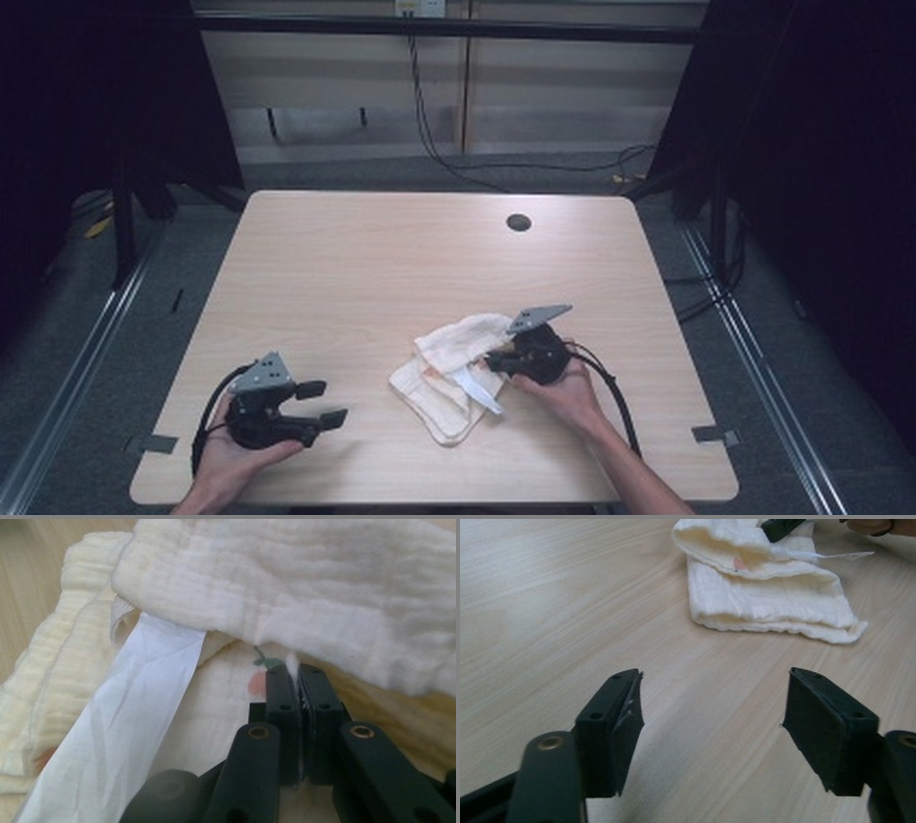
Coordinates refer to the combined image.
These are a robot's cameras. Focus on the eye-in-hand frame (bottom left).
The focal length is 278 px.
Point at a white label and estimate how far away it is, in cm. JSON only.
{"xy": [118, 723], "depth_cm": 9.8}
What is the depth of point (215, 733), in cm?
9.9
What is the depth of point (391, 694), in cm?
9.6
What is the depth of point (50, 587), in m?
0.167
